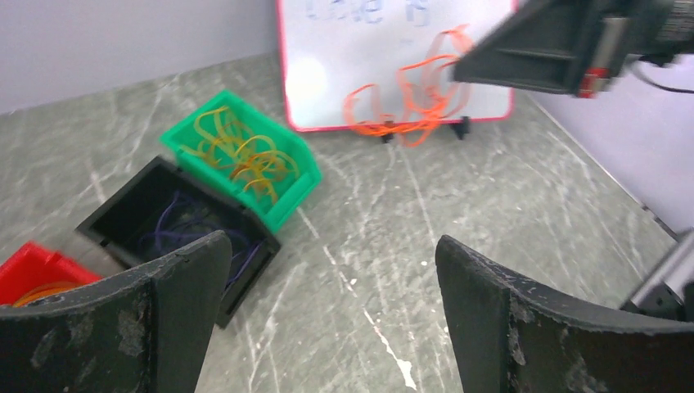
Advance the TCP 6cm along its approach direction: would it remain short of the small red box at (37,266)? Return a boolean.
True
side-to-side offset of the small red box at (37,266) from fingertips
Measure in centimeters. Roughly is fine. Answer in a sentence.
For the fingers to line up with the small red box at (37,266), the hand should shift 30cm left.
